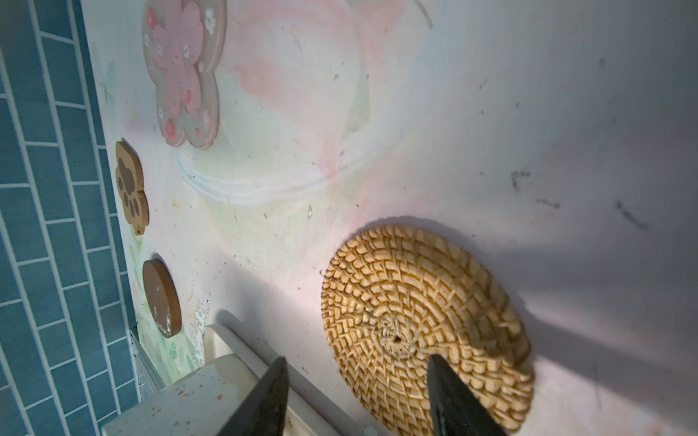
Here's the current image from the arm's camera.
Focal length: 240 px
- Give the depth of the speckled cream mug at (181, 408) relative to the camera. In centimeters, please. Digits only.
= 16.9
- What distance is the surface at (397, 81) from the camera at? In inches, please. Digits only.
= 4.2
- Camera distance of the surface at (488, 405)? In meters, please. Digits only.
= 0.103
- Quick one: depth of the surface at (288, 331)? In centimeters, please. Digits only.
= 18.8
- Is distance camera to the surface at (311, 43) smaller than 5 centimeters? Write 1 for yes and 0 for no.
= 0
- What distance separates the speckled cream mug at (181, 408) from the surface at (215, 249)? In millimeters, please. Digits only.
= 121
